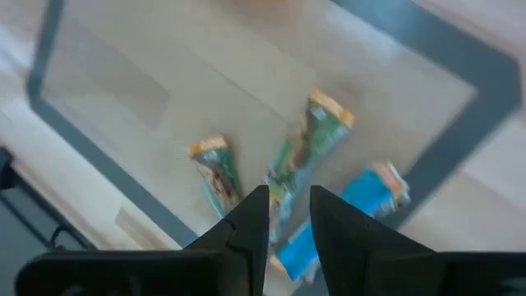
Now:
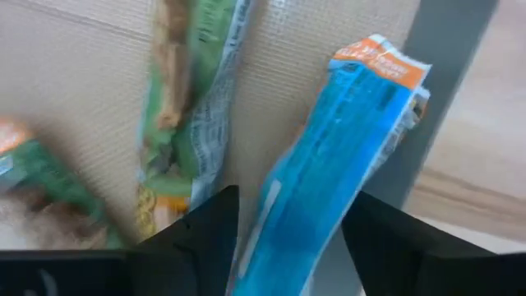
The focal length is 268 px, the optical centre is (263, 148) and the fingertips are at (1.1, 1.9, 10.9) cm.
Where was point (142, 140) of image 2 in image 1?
[274, 168]
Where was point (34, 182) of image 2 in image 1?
[220, 165]
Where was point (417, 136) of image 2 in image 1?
[396, 216]
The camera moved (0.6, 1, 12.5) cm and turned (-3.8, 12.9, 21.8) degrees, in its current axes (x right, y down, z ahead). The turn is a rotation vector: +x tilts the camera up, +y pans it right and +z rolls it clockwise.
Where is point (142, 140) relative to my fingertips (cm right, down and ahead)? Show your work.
Same point in image 1: (274, 168)
Lens distortion: small
Corrected for the turn = (274, 168) rotated by (3.8, -12.9, -21.8) degrees = (218, 157)
Disparity in x = 218 - 142 = 76 px
Pixels from centre = 218 - 263 = -45 px
Depth = (focal length * move right - pixels from centre * move ahead) / disparity = (268 * 0.6 - (-45) * 12.5) / 76 = (160.8 - (-562.5)) / 76 = 723.3 / 76 = 9.5 cm
Right of the camera = (x - centre x) * depth / focal length = (142 - 263) * 9.5 / 268 = -4.3 cm
Down from the camera = (y - centre y) * depth / focal length = (140 - 148) * 9.5 / 268 = -0.3 cm
From the fingertips = (right, down, depth) - fingertips = (-4.3, -0.3, 9.5) - (1.1, 1.9, 10.9) = (-5.4, -2.2, -1.4) cm
Is that point where the fingertips would close? no
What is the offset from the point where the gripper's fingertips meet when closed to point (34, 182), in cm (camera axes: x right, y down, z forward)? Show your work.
Same point in image 1: (220, 165)
Lens distortion: small
Corrected for the turn = (220, 165) rotated by (3.8, -12.9, -21.8) degrees = (163, 175)
Disparity in x = 163 - 34 = 129 px
Pixels from centre = 163 - 263 = -100 px
Depth = (focal length * move right - pixels from centre * move ahead) / disparity = (268 * 0.6 - (-100) * 12.5) / 129 = (160.8 - (-1250)) / 129 = 1410.8 / 129 = 10.9 cm
Right of the camera ~ -9.5 cm
Down from the camera ~ 1.4 cm
From the fingertips = (right, down, depth) - fingertips = (-9.5, 1.4, 10.9) - (1.1, 1.9, 10.9) = (-10.6, -0.5, 0.0) cm
Is that point where the fingertips would close? no
